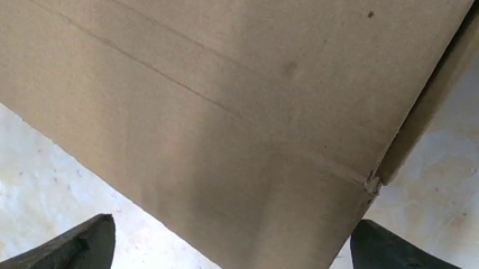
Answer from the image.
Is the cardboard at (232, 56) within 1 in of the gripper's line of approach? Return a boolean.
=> False
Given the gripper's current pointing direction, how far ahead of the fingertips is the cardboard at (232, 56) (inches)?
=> Approx. 0.8 in.
